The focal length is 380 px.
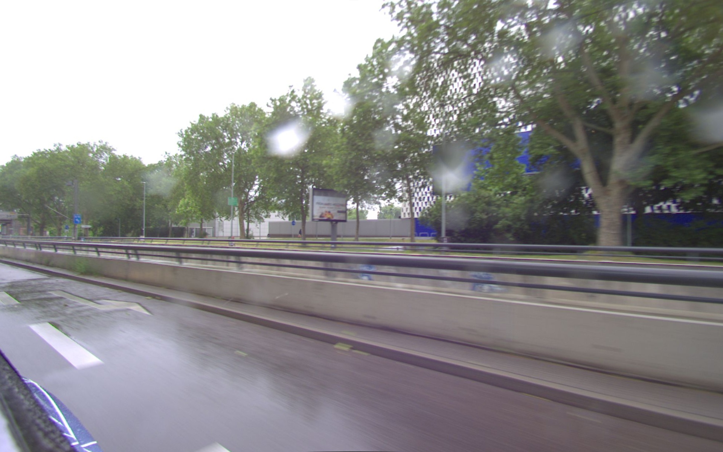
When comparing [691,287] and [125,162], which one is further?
[125,162]

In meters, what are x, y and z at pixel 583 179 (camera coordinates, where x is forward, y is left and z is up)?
(30.86, -18.69, 3.64)

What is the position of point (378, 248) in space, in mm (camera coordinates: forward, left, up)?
(14659, -885, -917)

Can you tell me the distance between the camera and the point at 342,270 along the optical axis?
15.8 meters

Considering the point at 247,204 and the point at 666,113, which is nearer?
the point at 666,113

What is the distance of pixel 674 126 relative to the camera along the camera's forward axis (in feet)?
83.6

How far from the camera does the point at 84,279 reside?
38.9ft

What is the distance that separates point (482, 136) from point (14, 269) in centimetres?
2691

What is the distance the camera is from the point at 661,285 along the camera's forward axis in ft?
30.6

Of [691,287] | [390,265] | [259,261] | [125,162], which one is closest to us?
[691,287]

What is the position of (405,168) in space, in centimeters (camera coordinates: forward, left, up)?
(2952, -393, 431)

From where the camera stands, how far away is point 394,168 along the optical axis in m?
30.2

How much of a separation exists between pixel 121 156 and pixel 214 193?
34020 mm

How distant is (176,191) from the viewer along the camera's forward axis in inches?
3010

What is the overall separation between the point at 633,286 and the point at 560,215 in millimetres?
26056

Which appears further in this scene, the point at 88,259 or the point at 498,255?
the point at 498,255

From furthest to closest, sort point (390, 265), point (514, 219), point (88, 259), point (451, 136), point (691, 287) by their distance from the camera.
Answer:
point (514, 219) > point (451, 136) > point (390, 265) > point (88, 259) > point (691, 287)

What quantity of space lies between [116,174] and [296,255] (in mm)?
75957

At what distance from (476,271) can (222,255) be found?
14.8 meters

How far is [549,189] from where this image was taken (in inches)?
1207

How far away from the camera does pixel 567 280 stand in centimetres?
1057

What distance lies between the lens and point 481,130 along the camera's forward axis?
23.0 m

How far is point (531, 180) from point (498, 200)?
3.29 m
